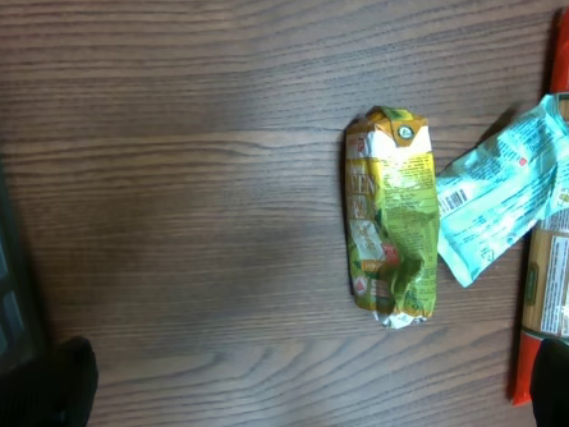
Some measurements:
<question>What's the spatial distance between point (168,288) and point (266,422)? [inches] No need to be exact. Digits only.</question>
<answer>5</answer>
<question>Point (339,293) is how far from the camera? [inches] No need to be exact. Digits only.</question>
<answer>12</answer>
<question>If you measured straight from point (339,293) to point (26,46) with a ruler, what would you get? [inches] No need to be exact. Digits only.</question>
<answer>11</answer>
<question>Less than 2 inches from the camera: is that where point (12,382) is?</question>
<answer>No</answer>
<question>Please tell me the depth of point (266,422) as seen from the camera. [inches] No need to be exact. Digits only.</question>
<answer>13</answer>
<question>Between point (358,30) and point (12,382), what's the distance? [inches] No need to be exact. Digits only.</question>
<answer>11</answer>
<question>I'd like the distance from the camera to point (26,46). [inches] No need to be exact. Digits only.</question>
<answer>11</answer>
